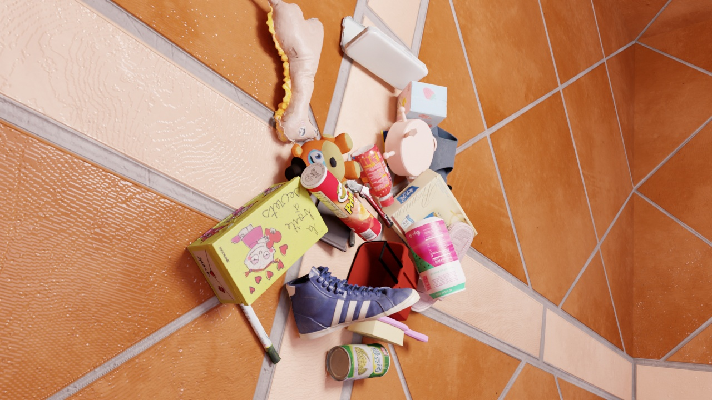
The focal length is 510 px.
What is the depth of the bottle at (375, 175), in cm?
111.6
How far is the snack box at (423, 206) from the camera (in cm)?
119.1
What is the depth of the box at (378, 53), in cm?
115.7
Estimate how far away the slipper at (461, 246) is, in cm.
117.7
